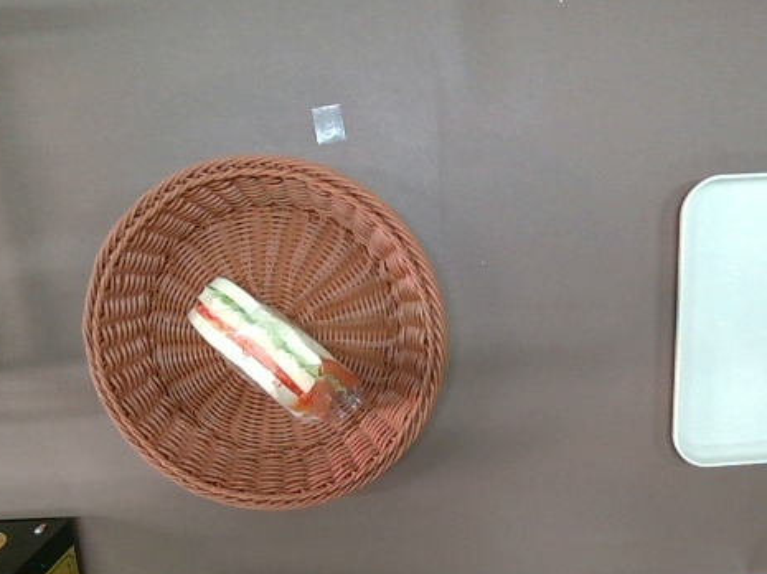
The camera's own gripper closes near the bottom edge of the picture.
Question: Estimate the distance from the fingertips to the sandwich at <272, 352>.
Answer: 0.328 metres.

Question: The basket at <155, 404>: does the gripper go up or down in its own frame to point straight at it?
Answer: You'd move down.

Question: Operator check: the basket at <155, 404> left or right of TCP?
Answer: Left, that's it.

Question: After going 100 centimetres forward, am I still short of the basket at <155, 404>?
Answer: Nope.

